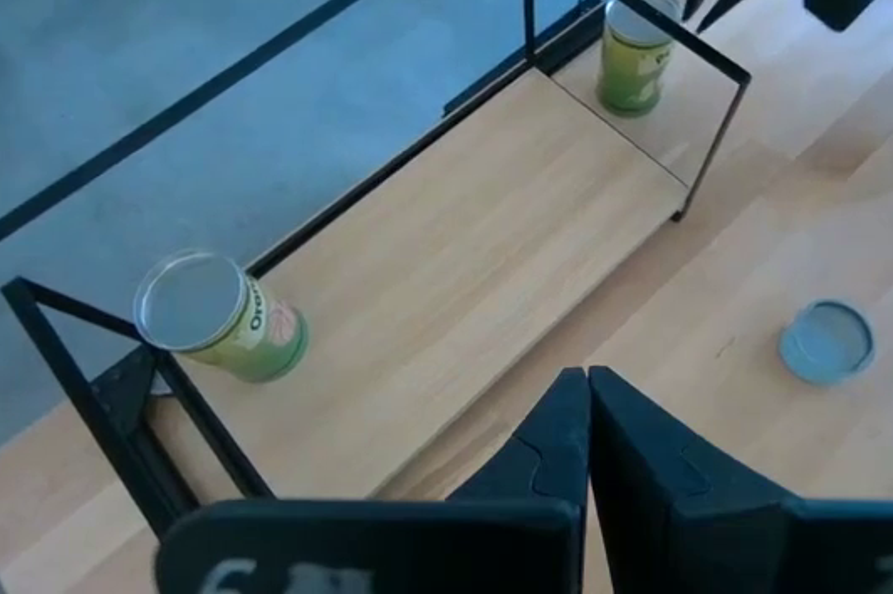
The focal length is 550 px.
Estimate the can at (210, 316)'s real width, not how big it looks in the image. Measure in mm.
64 mm
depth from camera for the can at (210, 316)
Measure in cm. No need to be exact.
34 cm
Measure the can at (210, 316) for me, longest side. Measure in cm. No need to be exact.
12 cm
